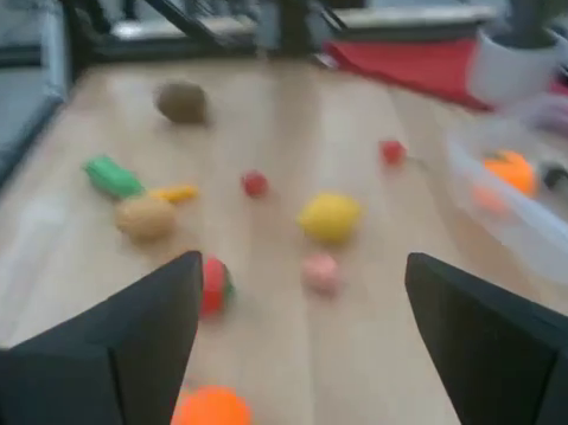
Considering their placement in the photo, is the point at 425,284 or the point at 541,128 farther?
the point at 541,128

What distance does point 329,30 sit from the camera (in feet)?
2.126

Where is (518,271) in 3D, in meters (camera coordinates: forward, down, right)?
(0.333, 0.051, 0.200)

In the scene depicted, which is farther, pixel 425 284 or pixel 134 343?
pixel 425 284

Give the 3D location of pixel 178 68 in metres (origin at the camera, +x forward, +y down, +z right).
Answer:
(0.622, -0.237, -0.173)

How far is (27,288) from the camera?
13.11 inches

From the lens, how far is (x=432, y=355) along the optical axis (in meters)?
0.094

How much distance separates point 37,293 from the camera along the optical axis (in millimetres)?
330

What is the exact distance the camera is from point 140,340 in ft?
0.202

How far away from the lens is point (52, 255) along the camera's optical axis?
35.8 cm

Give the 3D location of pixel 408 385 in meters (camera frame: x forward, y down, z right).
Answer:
(0.271, 0.121, 0.086)

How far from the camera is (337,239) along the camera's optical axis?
14.28 inches

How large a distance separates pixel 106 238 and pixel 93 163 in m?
0.095

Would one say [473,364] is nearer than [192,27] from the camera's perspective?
Yes

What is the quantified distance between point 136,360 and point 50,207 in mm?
411

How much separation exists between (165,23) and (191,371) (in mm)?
638

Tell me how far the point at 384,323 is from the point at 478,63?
0.394m

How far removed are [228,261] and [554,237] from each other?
26.0 cm

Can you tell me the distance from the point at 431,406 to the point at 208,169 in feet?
1.030

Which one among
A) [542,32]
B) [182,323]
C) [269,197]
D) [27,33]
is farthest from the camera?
[27,33]

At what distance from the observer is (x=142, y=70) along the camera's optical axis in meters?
0.620

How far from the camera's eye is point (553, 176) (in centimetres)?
39.3

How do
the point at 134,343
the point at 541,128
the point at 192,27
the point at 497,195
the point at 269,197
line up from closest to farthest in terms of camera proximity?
the point at 134,343 < the point at 497,195 < the point at 269,197 < the point at 541,128 < the point at 192,27
